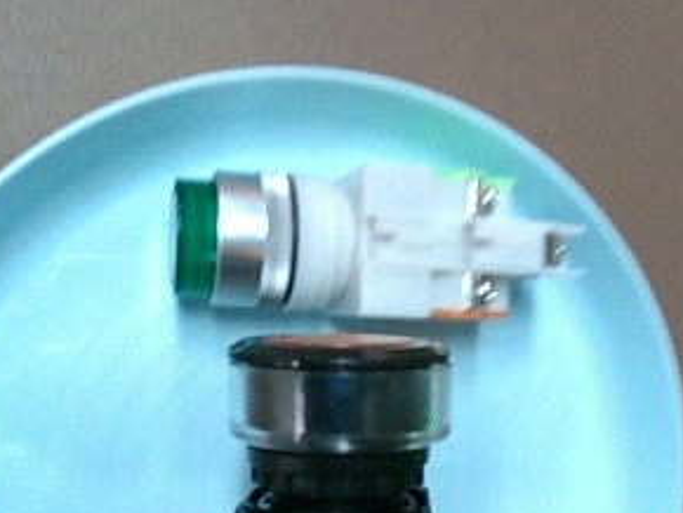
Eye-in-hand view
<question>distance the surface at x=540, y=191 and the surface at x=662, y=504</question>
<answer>8.4 cm</answer>
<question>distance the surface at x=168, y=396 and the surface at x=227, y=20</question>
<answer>8.3 cm</answer>
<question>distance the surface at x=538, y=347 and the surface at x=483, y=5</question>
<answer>8.2 cm</answer>
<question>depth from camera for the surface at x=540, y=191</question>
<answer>20.6 cm</answer>
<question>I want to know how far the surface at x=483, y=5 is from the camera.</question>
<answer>22.1 cm</answer>
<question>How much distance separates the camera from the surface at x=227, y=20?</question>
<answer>20.7 cm</answer>
